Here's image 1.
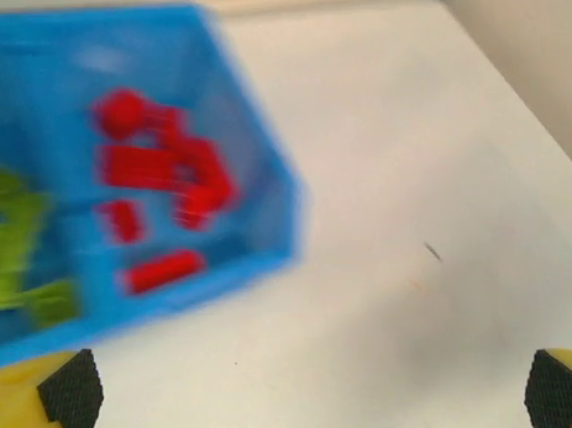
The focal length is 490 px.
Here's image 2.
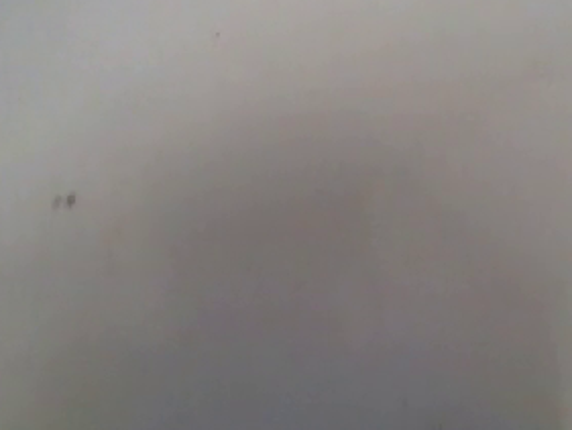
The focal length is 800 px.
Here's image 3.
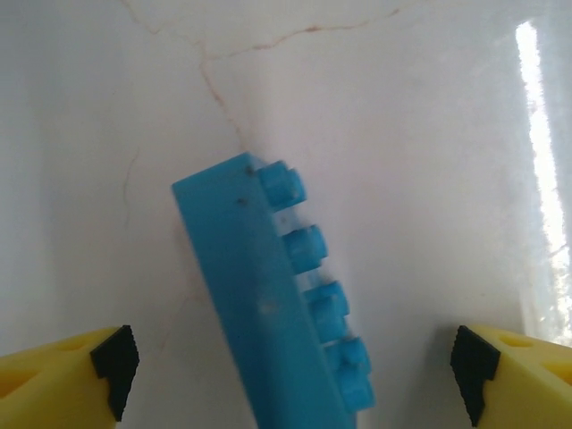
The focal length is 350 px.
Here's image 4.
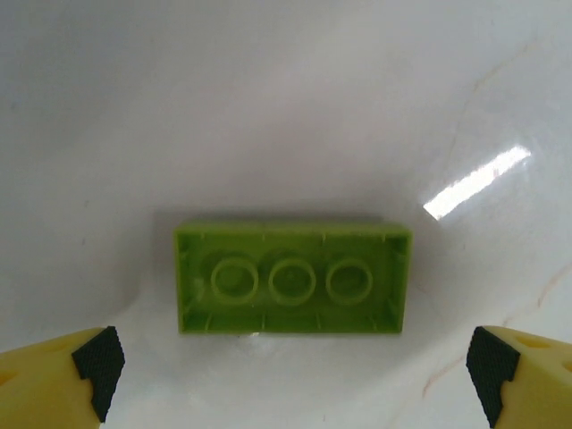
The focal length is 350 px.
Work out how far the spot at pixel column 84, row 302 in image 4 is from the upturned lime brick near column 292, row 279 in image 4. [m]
0.067
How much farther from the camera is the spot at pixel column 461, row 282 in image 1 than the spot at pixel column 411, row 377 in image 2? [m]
0.411
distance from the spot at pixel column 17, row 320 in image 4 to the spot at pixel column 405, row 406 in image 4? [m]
0.134
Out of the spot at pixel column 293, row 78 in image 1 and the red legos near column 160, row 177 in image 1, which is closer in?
red legos near column 160, row 177 in image 1
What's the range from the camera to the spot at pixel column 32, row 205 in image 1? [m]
0.387
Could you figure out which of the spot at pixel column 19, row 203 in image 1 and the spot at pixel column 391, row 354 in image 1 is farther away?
spot at pixel column 391, row 354 in image 1
